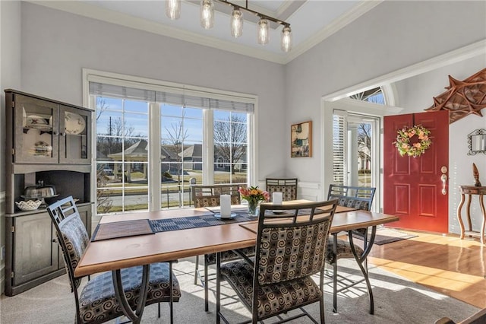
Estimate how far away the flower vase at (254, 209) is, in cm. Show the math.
Edge pixels: (253, 202), (253, 216)
Actual span ≈ 11.8 cm
Span in the image = 216 - 202 = 14 px
Focal length ≈ 250 px
Depth = focal length × actual span / span in the image = 250 × 11.8 / 14 = 210.7 cm
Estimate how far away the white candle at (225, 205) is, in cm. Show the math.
Edge pixels: (225, 194), (225, 218)
Actual span ≈ 20.0 cm
Span in the image = 218 - 194 = 24 px
Depth = focal length × actual span / span in the image = 250 × 20.0 / 24 = 208.3 cm
